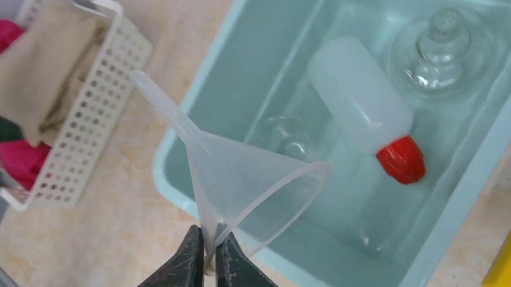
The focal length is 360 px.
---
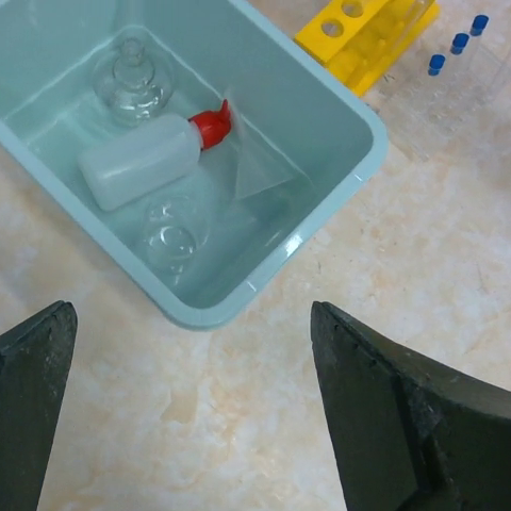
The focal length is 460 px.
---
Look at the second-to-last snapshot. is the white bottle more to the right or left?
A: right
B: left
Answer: A: right
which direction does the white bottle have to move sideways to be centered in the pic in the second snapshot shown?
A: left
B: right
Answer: B: right
